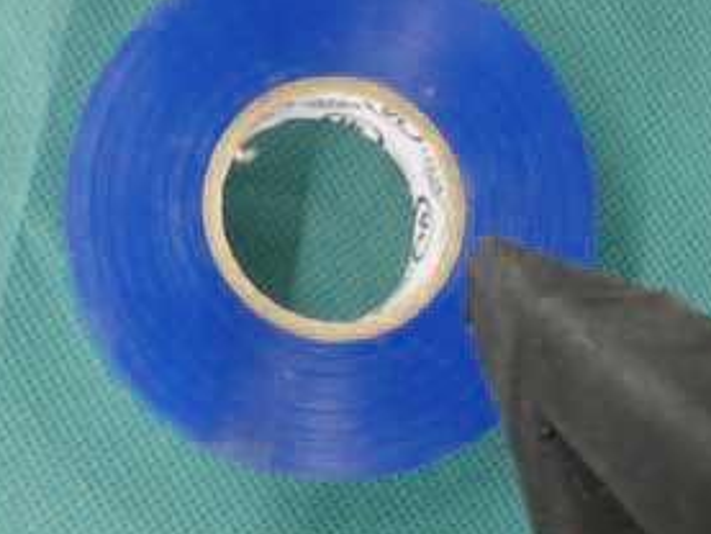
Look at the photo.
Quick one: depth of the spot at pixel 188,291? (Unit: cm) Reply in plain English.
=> The distance from the camera to the spot at pixel 188,291 is 22.5 cm.
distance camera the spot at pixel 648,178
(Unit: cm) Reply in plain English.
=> The distance between the lens and the spot at pixel 648,178 is 26.0 cm.
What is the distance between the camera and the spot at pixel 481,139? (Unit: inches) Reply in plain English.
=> The spot at pixel 481,139 has a depth from the camera of 9.3 in.
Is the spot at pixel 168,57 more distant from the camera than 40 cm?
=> no
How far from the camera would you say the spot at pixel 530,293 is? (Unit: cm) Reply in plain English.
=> Seen from the camera, the spot at pixel 530,293 lies at a depth of 14.4 cm.
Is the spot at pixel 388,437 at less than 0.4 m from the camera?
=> yes
